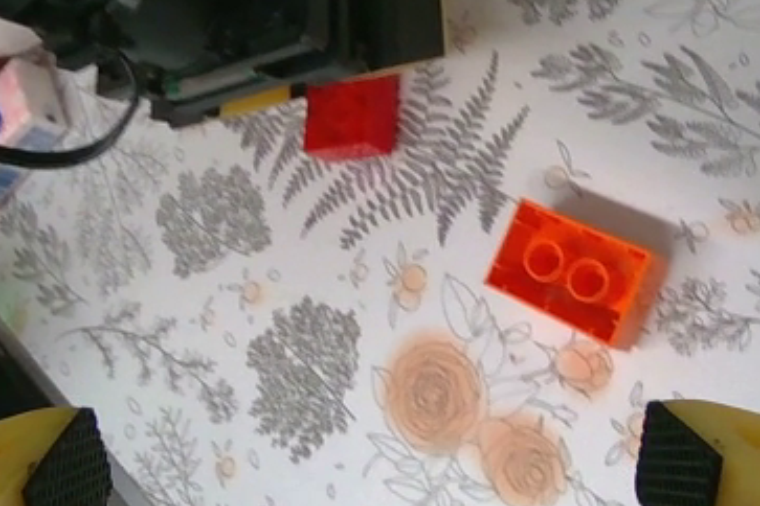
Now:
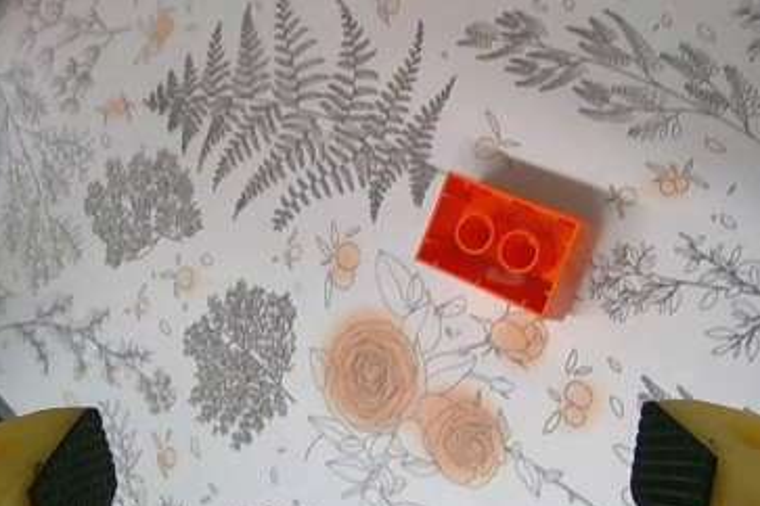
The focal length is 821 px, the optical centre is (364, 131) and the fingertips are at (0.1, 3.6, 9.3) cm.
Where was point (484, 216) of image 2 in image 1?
[554, 244]
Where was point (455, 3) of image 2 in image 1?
[530, 35]
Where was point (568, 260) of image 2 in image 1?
[636, 292]
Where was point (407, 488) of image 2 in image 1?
out of view
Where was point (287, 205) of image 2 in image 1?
[356, 226]
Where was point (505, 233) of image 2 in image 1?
[574, 262]
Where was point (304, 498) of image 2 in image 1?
out of view
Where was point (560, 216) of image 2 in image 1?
[630, 247]
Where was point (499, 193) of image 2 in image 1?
[569, 222]
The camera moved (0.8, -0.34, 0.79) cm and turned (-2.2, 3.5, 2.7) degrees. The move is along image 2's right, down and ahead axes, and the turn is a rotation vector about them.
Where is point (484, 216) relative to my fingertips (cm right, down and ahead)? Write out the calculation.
In image 1: (554, 244)
Lens distortion: small
Without the rotation = (554, 244) rotated by (2.2, -3.5, -2.7) degrees = (505, 203)
Parallax in x = 505 - 484 = 21 px
Pixels from centre = 505 - 364 = 141 px
Depth = (focal length * move right - pixels from centre * move ahead) / parallax = (821 * 0.8 - 141 * 0.79) / 21 = (656.8 - 111.39) / 21 = 545.41 / 21 = 26.0 cm
Right of the camera = (x - centre x) * depth / focal length = (484 - 364) * 26.0 / 821 = 3.8 cm
Down from the camera = (y - centre y) * depth / focal length = (216 - 131) * 26.0 / 821 = 2.7 cm
Offset = (right, down, depth) - fingertips = (3.8, 2.7, 26.0) - (0.1, 3.6, 9.3) = (3.7, -0.9, 16.7) cm
Would closing now pinch that exact spot? no
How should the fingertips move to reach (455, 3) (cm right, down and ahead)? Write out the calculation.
In image 1: (530, 35)
Lens distortion: small
Without the rotation = (530, 35) rotated by (2.2, -3.5, -2.7) degrees = (474, -2)
Parallax in x = 474 - 455 = 19 px
Pixels from centre = 474 - 364 = 110 px
Depth = (focal length * move right - pixels from centre * move ahead) / parallax = (821 * 0.8 - 110 * 0.79) / 19 = (656.8 - 86.9) / 19 = 569.9 / 19 = 30.0 cm
Right of the camera = (x - centre x) * depth / focal length = (455 - 364) * 30.0 / 821 = 3.3 cm
Down from the camera = (y - centre y) * depth / focal length = (3 - 131) * 30.0 / 821 = -4.7 cm
Offset = (right, down, depth) - fingertips = (3.3, -4.7, 30.0) - (0.1, 3.6, 9.3) = (3.2, -8.3, 20.7) cm
Would closing now pinch that exact spot? no
